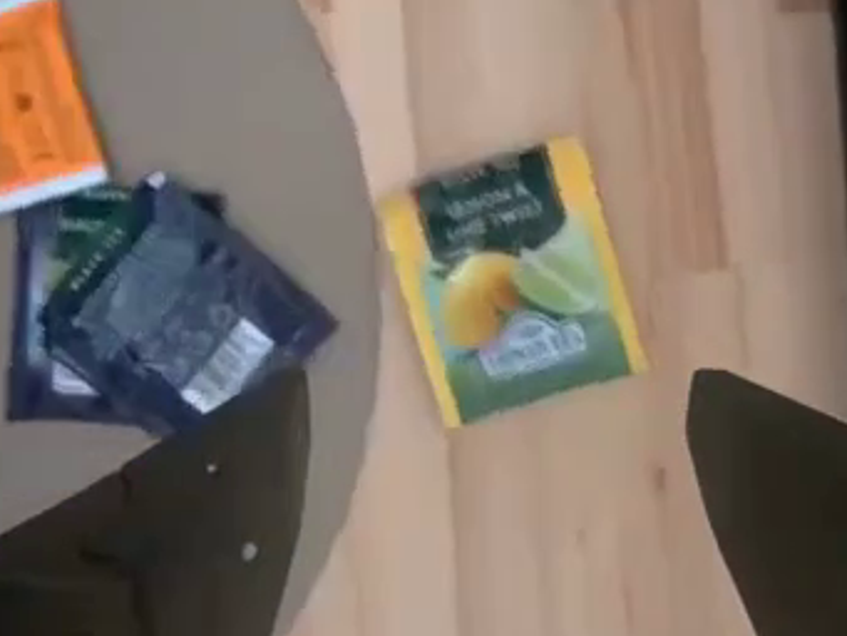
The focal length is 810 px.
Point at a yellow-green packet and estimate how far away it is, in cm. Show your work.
Pixel: (498, 237)
Opposite edges: (476, 166), (545, 397)
Size in pixels = sqrt((545 - 476)^2 + (397 - 166)^2) = 241 px
Physical size ≈ 7.4 cm
Distance = focal length * physical size / size in pixels = 810 * 7.4 / 241 = 24.9 cm
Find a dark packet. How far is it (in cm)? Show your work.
Pixel: (177, 319)
Opposite edges: (117, 403), (248, 241)
Size in pixels = sqrt((248 - 117)^2 + (403 - 241)^2) = 208 px
Physical size ≈ 6.4 cm
Distance = focal length * physical size / size in pixels = 810 * 6.4 / 208 = 24.9 cm
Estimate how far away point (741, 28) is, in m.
0.248
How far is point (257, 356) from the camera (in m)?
0.247
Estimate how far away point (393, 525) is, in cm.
25.5
